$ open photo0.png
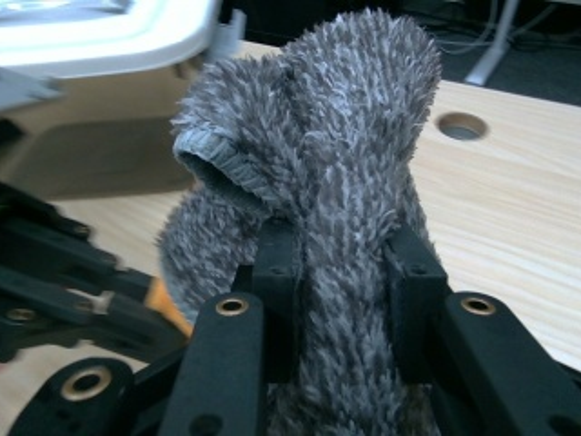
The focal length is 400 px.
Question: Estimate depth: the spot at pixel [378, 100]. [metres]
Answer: The depth of the spot at pixel [378, 100] is 0.091 meters.

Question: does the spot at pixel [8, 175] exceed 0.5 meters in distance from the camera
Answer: No.

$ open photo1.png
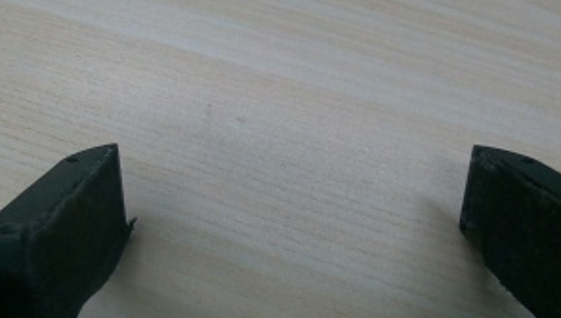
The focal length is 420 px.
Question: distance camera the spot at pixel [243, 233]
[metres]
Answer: Relative to the camera, the spot at pixel [243, 233] sits at a depth of 0.104 meters.

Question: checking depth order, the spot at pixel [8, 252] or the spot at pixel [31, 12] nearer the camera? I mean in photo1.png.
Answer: Depth-wise, of the spot at pixel [8, 252] and the spot at pixel [31, 12], the nearer is the spot at pixel [8, 252].

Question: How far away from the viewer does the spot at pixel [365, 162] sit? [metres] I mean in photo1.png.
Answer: The range from the camera to the spot at pixel [365, 162] is 0.114 meters.

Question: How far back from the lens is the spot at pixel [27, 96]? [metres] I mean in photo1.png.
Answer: The camera is separated from the spot at pixel [27, 96] by 0.118 meters.

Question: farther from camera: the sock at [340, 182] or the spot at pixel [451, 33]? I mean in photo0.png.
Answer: Out of the sock at [340, 182] and the spot at pixel [451, 33], the one further from the camera is the spot at pixel [451, 33].

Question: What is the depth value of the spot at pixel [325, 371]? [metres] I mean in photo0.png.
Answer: Looking through the camera, the spot at pixel [325, 371] is about 0.077 meters away.

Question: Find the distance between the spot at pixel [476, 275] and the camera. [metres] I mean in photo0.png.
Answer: The distance from the camera to the spot at pixel [476, 275] is 0.272 meters.

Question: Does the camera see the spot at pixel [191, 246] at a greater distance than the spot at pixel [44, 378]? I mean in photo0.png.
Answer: No.

